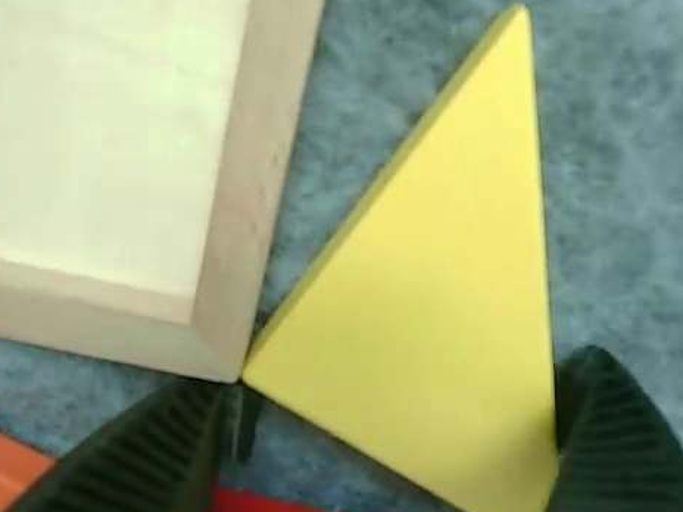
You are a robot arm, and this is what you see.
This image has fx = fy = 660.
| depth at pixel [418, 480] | 11.1 cm |
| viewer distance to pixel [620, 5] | 9.2 cm |
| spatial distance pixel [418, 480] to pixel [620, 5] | 7.8 cm |
